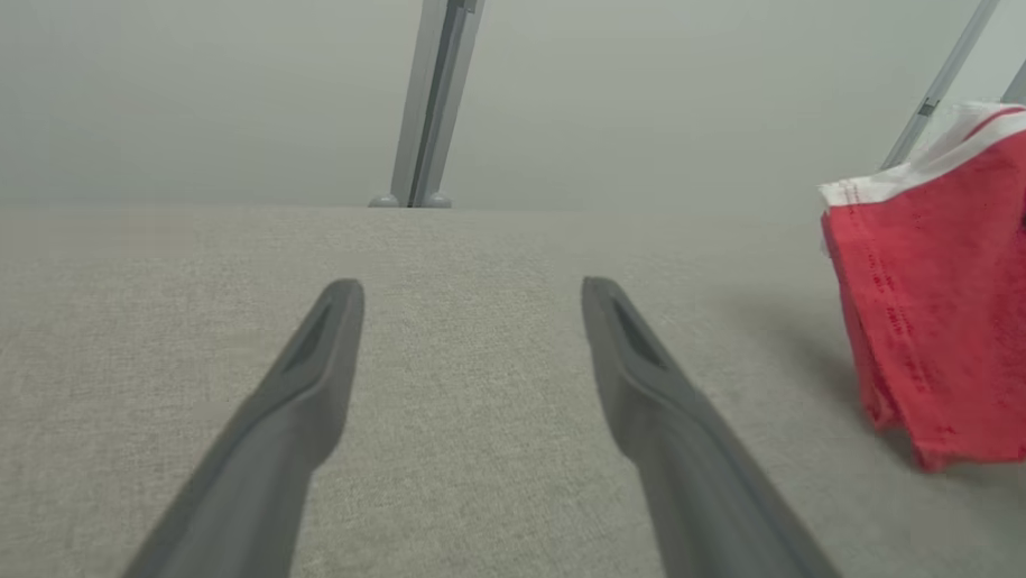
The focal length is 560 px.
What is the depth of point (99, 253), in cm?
26.0
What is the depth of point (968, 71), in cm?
94.2
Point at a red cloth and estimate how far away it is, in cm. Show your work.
Location: (1025, 330)
Edge pixels: (1010, 109), (1010, 460)
Size in pixels = 460 − 109 = 351 px
True size ≈ 16.7 cm
Depth = focal length × true size / size in pixels = 560 × 16.7 / 351 = 26.6 cm
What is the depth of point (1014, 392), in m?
0.249
